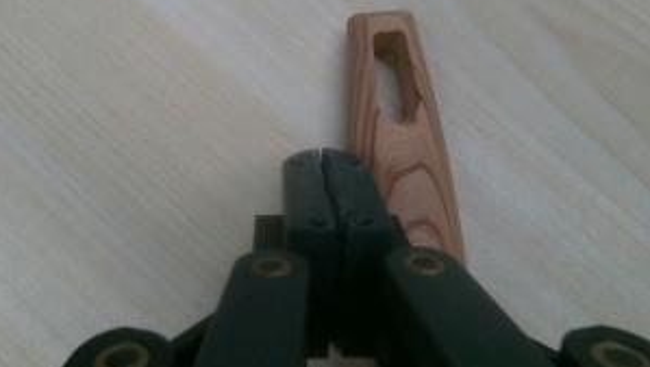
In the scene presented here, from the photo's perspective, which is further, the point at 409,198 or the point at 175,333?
the point at 175,333

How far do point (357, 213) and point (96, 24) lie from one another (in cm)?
9.1

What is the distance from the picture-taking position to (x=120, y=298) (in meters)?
0.116

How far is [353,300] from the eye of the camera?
0.078 meters

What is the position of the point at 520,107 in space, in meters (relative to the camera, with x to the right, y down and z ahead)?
(0.050, -0.020, 0.125)

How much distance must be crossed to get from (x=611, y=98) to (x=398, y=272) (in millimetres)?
90

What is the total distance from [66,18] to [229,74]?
0.048 metres

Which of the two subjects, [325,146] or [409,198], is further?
[325,146]

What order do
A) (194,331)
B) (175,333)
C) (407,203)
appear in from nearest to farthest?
(194,331) < (407,203) < (175,333)

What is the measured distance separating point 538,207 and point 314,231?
0.072 metres

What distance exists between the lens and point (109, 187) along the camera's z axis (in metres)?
0.117

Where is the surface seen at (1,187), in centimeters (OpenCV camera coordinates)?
(-8.4, 0.1, 11.5)

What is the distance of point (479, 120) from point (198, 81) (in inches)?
2.87

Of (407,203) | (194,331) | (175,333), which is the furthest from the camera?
(175,333)

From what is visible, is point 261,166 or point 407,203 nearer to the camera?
point 407,203

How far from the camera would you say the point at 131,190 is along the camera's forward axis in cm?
11.7

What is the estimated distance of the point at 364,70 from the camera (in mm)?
116

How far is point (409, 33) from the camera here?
118 mm

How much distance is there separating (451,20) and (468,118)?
0.086 feet

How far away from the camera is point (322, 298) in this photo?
0.257 ft

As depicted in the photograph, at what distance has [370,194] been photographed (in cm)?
8.5

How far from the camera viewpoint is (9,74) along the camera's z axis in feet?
0.383

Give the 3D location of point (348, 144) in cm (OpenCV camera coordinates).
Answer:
(0.6, -1.0, 11.6)
